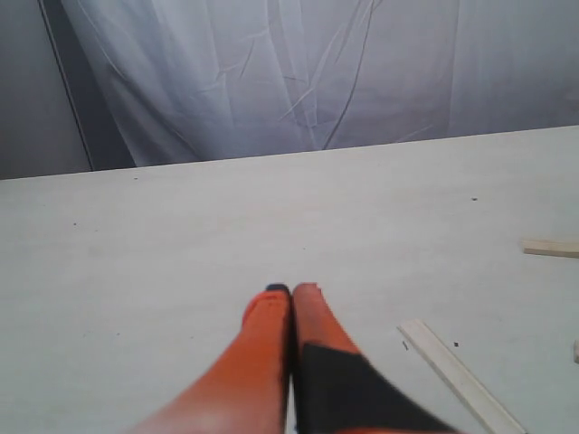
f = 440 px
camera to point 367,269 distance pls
439 mm
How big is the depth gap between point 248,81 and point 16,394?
454 mm
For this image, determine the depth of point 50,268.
478 mm
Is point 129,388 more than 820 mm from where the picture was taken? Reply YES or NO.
NO
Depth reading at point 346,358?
81 mm
